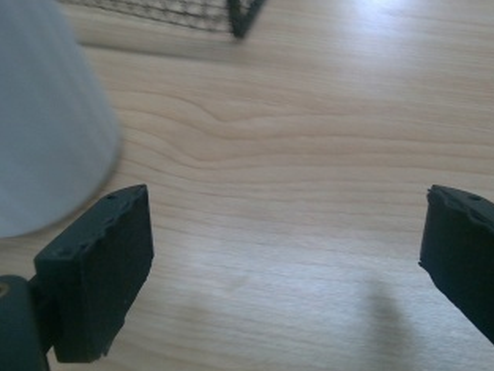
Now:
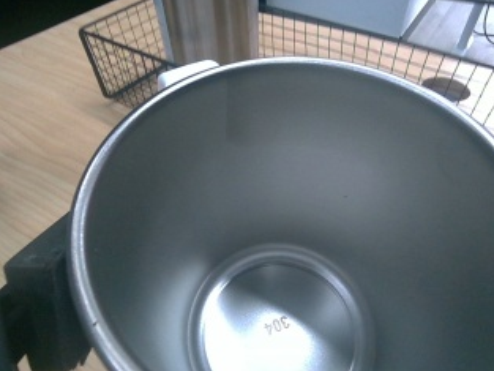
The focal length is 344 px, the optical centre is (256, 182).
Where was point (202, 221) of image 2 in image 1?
out of view
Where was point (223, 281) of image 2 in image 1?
out of view
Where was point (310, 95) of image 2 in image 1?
out of view
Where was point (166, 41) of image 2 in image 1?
out of view
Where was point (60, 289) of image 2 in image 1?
on the gripper
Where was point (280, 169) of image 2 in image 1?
out of view
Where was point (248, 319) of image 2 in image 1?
out of view
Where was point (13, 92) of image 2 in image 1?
out of view
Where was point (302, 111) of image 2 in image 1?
out of view
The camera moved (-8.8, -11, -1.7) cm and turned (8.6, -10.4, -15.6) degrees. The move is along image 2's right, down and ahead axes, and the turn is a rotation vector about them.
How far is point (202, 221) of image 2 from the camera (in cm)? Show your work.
In image 1: out of view, so can't triangulate
Depth by eye ≈ 10.9 cm
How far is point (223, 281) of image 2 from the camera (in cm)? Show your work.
In image 1: out of view, so can't triangulate
Depth by eye ≈ 12.3 cm
